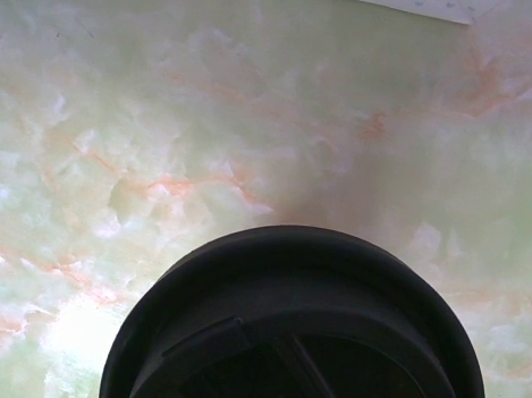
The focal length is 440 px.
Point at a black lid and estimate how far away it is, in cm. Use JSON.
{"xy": [292, 380], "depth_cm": 8.4}
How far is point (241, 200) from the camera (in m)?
0.204
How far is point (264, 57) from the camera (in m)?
0.192
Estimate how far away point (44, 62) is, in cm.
19.5
